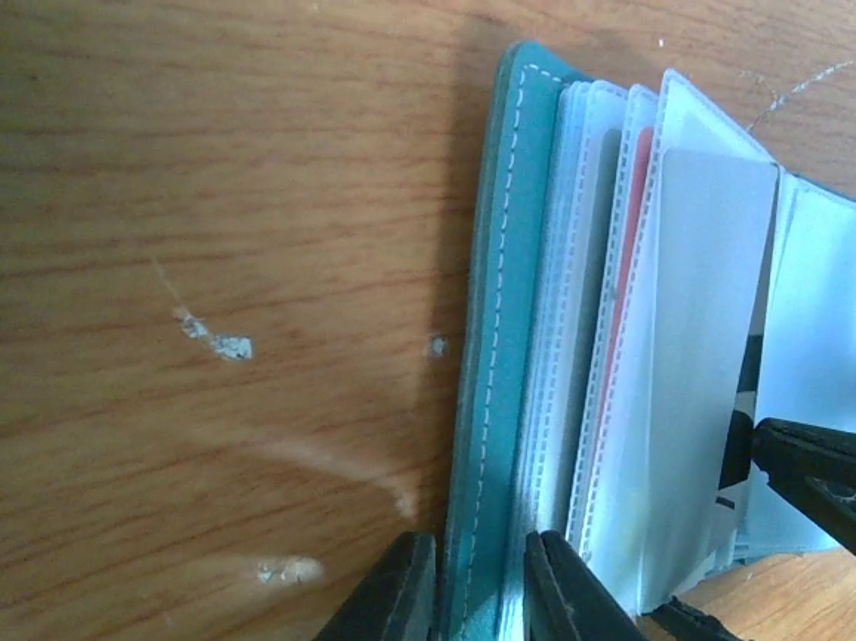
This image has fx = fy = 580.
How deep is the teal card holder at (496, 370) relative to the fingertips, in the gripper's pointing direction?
0.9 centimeters
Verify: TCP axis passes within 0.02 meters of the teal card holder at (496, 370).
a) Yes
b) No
b)
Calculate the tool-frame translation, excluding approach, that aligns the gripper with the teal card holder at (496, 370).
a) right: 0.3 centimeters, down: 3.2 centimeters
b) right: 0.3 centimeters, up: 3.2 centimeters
b)
